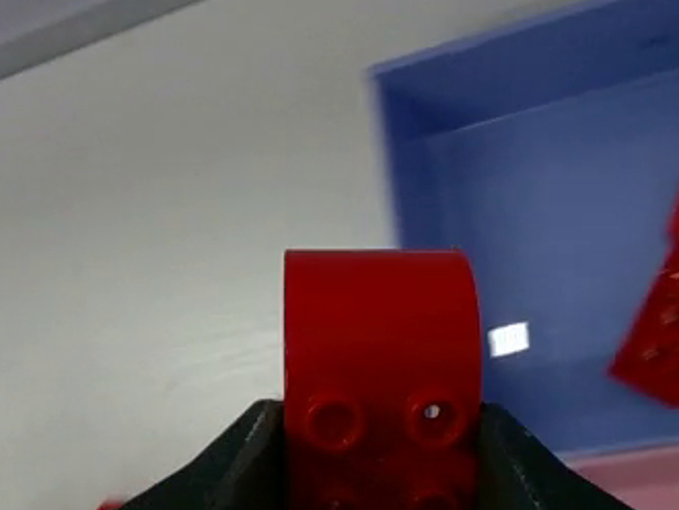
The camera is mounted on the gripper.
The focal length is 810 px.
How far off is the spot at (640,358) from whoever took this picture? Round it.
32 centimeters

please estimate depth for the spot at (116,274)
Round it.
46 centimeters

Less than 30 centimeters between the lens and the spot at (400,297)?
yes

